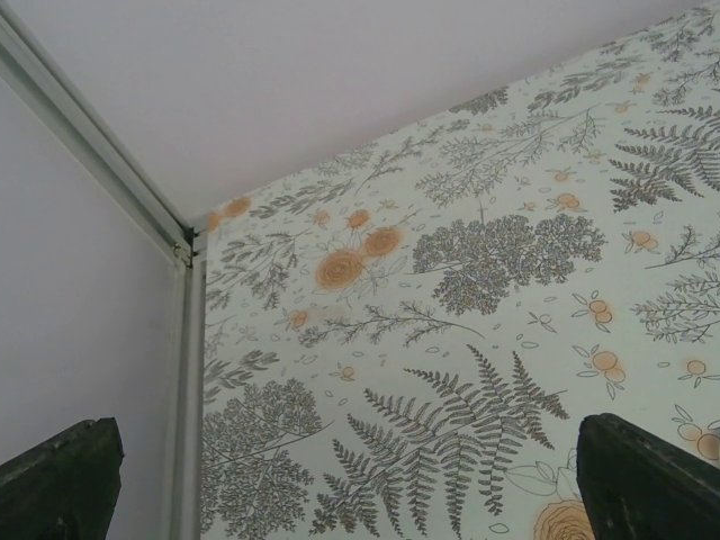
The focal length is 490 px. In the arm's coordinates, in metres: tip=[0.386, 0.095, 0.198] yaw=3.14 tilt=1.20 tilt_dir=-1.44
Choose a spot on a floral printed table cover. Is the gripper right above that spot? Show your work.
Floral printed table cover: at (529, 269)
Where the gripper would land: below the picture
Error right in the picture ≈ 0.068 m
Error up in the picture ≈ 0.184 m
Picture right, in the arm's axes = (cos(yaw), sin(yaw)) = (cos(3.14), sin(3.14)) = (-1.000, 0.002)
Picture up, in the arm's axes = (-sin(yaw), cos(yaw)) = (-0.002, -1.000)
Move = error right × picture right + error up × picture up = 0.068 × (-1.000, 0.002) + 0.184 × (-0.002, -1.000) = (-0.068, -0.184) m
Goal = tip + move = (0.386, 0.095) + (-0.068, -0.184) = (0.318, -0.089) m
Length of the move = √((-0.068)² + (-0.184)²) = 0.196 m
Lined up (within 0.02 m)? 0.196 ≥ 0.02, so no
